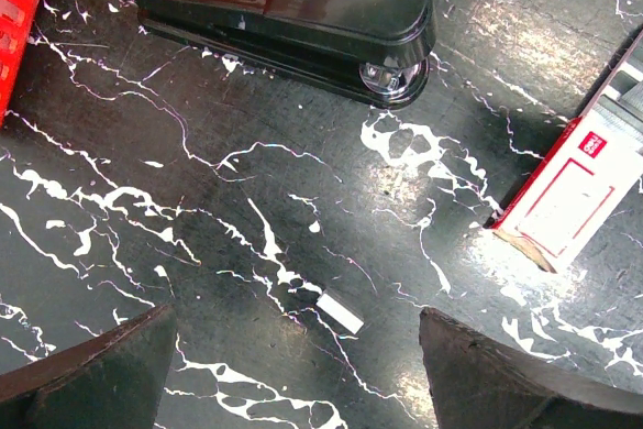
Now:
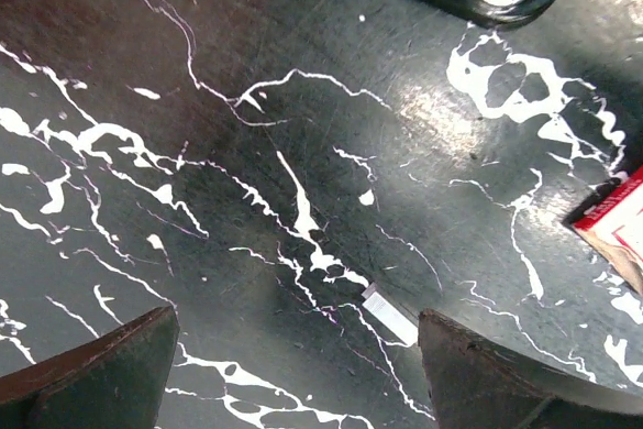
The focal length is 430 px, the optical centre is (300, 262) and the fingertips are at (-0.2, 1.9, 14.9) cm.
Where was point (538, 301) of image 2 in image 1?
[447, 295]
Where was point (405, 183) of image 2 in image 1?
[340, 214]
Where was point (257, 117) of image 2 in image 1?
[233, 175]
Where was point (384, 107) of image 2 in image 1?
[320, 163]
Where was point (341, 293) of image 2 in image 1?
[302, 300]
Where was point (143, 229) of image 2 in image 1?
[151, 262]
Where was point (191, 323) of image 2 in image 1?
[189, 333]
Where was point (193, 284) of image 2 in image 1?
[190, 301]
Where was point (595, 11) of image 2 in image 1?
[449, 95]
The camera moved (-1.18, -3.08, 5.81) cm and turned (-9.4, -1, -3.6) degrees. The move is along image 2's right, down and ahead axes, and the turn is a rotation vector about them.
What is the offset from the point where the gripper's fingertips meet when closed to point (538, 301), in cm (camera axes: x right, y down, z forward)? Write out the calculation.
Match in image 1: (447, 295)
Lens distortion: small
Without the rotation = (447, 295) rotated by (9.4, 1, 3.6) degrees = (455, 234)
Parallax in x = 455 - 538 = -83 px
Pixels from centre = 455 - 300 = 155 px
Depth = (focal length * move right - pixels from centre * move ahead) / parallax = (430 * (-1.18) - 155 * 5.81) / (-83) = (-507.4 - 900.55) / (-83) = -1407.95 / (-83) = 17.0 cm
Right of the camera = (x - centre x) * depth / focal length = (538 - 300) * 17.0 / 430 = 9.4 cm
Down from the camera = (y - centre y) * depth / focal length = (301 - 262) * 17.0 / 430 = 1.5 cm
Offset = (right, down, depth) - fingertips = (9.4, 1.5, 17.0) - (-0.2, 1.9, 14.9) = (9.6, -0.4, 2.1) cm
Is that point where the fingertips would close? no
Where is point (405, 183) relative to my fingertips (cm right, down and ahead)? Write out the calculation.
Match in image 1: (340, 214)
Lens distortion: small
Without the rotation = (340, 214) rotated by (9.4, 1, 3.6) degrees = (354, 143)
Parallax in x = 354 - 405 = -51 px
Pixels from centre = 354 - 300 = 54 px
Depth = (focal length * move right - pixels from centre * move ahead) / parallax = (430 * (-1.18) - 54 * 5.81) / (-51) = (-507.4 - 313.74) / (-51) = -821.14 / (-51) = 16.1 cm
Right of the camera = (x - centre x) * depth / focal length = (405 - 300) * 16.1 / 430 = 3.9 cm
Down from the camera = (y - centre y) * depth / focal length = (183 - 262) * 16.1 / 430 = -3.0 cm
Offset = (right, down, depth) - fingertips = (3.9, -3.0, 16.1) - (-0.2, 1.9, 14.9) = (4.1, -4.9, 1.2) cm
Is that point where the fingertips would close? no
